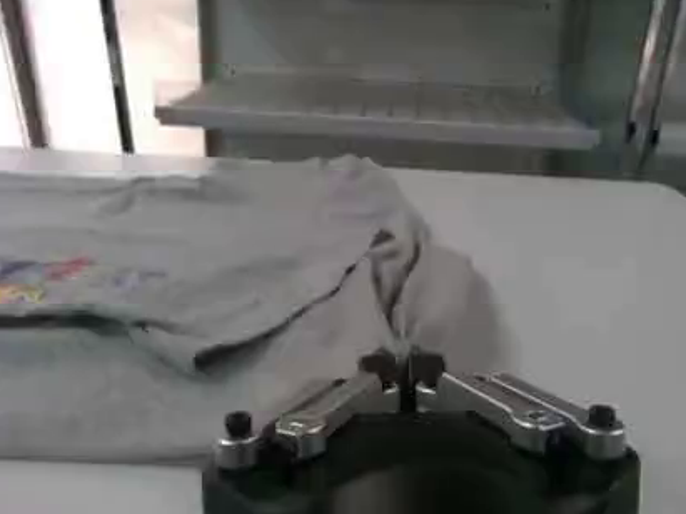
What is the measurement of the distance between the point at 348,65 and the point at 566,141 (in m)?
0.621

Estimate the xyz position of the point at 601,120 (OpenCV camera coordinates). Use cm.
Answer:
(52.7, -27.7, 107.8)

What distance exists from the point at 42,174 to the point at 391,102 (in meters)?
0.830

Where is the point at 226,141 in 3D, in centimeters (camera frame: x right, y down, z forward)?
(-31.3, -31.5, 152.5)

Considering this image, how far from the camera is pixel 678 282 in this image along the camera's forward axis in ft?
1.219

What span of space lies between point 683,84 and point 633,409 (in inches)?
55.01

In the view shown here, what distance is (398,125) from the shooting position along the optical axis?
1.099m

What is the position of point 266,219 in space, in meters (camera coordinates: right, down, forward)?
(-0.063, -0.031, 0.468)

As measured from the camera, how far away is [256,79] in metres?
1.411

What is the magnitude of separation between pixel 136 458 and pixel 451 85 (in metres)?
1.325

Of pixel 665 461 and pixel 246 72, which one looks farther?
pixel 246 72

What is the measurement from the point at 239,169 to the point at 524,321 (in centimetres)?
36.1

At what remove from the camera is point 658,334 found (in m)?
0.315

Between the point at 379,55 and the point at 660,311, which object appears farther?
the point at 379,55

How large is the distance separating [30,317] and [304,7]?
124.7 centimetres

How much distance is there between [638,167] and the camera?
974mm

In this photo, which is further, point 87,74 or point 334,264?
point 87,74

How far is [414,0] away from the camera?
1.342m

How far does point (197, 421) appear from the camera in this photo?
0.254 meters

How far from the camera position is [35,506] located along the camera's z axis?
0.212 metres

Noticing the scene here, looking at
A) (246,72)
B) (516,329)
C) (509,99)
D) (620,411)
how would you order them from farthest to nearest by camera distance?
(246,72) > (509,99) > (516,329) > (620,411)

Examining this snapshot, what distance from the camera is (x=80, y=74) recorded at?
179.6 centimetres

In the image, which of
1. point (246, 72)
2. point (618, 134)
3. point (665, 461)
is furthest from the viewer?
point (246, 72)
